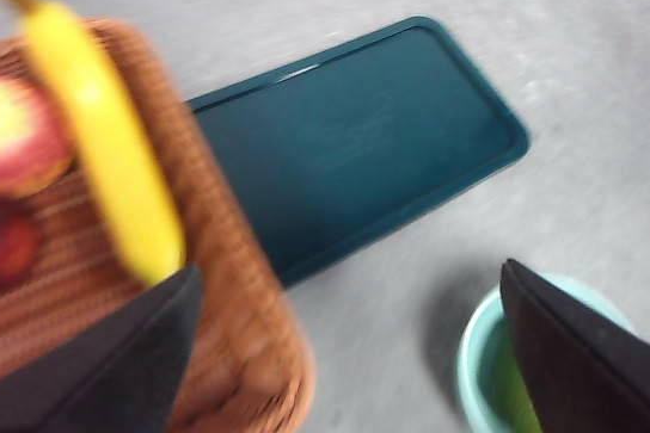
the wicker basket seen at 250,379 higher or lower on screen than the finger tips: lower
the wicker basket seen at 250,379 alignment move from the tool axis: left 6 centimeters; down 16 centimeters
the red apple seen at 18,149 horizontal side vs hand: left
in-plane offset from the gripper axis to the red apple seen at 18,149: left 19 centimeters; down 4 centimeters
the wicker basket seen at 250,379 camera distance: 31 centimeters
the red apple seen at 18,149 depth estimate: 31 centimeters
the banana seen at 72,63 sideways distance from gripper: left 17 centimeters
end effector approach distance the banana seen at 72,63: 22 centimeters
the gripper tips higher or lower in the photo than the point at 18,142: lower
